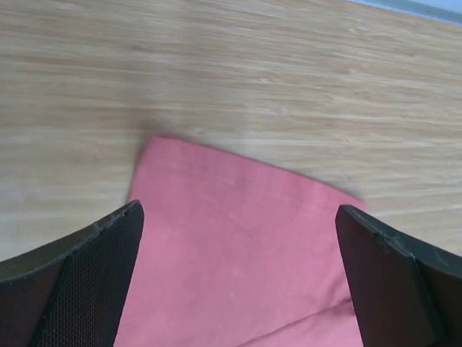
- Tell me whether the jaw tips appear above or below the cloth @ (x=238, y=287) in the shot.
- above
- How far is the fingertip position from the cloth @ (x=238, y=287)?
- ~13.2 centimeters
